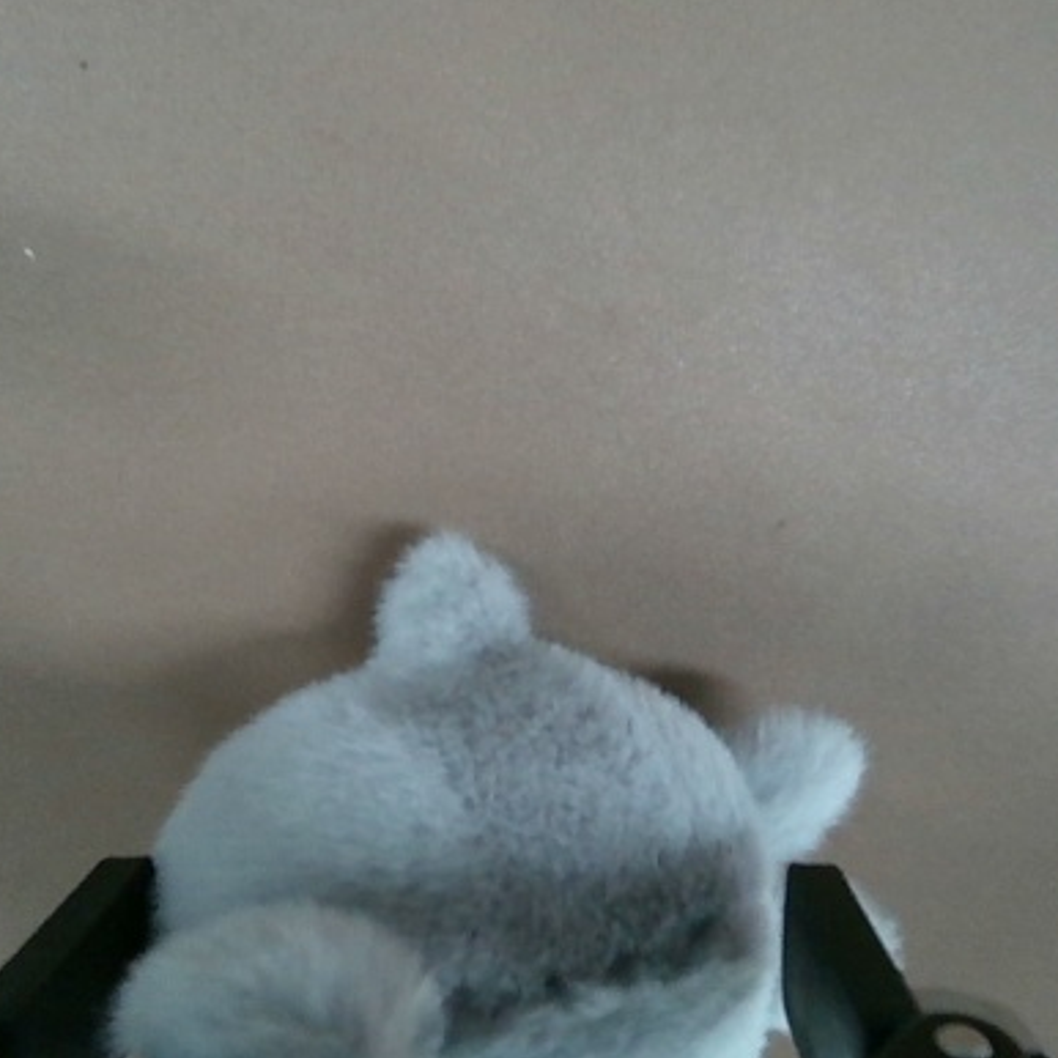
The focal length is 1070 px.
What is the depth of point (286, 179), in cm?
16.1
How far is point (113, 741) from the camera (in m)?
0.17
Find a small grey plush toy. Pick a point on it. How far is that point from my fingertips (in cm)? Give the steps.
Where the fingertips would meet: pixel (471, 923), depth: about 16.4 cm
Small grey plush toy: pixel (475, 867), depth: about 12.8 cm
Forward = object depth - fingertip depth = 12.8 - 16.4 = -3.6 cm
Right of the fingertips: about 0.3 cm
Down from the fingertips: about -2.0 cm
Distance = sqrt(forward^2 + right^2 + down^2) = sqrt((-3.6)^2 + 0.3^2 + (-2.0)^2) = 4.1 cm
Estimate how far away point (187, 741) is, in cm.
17.5
